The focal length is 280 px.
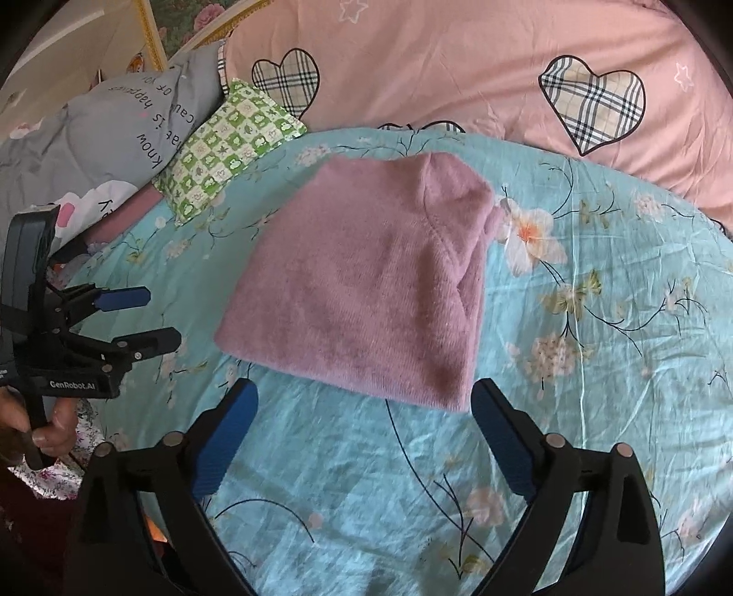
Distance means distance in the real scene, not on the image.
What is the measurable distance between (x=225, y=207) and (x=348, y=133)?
0.286 meters

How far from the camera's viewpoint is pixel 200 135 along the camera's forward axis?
50.6 centimetres

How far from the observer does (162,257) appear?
44.1 cm

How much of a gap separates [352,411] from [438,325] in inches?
3.96

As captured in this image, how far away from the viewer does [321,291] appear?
0.736 feet

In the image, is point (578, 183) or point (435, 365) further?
point (578, 183)

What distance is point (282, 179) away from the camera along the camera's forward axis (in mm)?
471

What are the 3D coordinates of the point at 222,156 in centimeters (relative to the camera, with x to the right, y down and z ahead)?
(-31.5, -32.4, 51.5)

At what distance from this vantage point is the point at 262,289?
24.6cm

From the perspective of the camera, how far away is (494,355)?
9.03 inches

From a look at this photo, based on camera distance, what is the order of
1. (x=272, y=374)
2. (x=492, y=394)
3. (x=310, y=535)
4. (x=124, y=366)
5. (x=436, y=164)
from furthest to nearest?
(x=436, y=164) → (x=272, y=374) → (x=310, y=535) → (x=124, y=366) → (x=492, y=394)

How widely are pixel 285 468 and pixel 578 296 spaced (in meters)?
0.326

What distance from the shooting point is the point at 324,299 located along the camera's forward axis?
0.222 metres

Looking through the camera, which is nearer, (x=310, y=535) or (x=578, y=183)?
(x=310, y=535)

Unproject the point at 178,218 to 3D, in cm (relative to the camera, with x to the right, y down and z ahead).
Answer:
(-42.4, -18.9, 52.5)

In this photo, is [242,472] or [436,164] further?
[436,164]

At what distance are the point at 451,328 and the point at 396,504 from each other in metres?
0.136

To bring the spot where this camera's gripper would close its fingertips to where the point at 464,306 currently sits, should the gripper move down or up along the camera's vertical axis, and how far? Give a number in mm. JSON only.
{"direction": "up", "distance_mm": 32}

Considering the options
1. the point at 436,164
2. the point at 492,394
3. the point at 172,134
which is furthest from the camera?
the point at 172,134

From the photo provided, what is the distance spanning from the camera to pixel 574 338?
21.0 cm

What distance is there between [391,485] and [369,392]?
0.248 feet

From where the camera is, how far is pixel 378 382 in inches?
7.61

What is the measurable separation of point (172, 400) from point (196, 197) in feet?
1.513

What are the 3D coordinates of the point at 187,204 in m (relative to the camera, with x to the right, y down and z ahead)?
(-0.392, -0.215, 0.512)

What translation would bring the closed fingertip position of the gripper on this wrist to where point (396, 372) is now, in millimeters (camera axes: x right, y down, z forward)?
(21, 12, 58)

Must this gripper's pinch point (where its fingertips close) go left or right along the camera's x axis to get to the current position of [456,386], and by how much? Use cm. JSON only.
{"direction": "right", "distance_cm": 5.8}

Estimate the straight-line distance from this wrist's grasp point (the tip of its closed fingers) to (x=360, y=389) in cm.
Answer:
8.8
